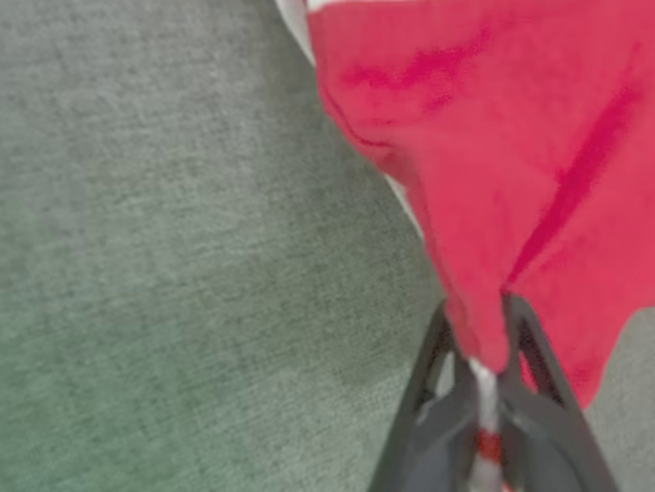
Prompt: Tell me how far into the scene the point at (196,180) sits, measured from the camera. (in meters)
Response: approx. 0.134 m

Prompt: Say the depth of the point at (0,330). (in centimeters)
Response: approx. 12.5 cm

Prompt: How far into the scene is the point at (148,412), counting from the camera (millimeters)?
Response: approx. 134 mm

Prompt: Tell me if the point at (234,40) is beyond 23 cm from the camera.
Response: no

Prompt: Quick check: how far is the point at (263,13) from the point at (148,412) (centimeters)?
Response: approx. 8.4 cm

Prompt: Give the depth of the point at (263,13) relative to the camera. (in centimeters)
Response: approx. 13.8 cm

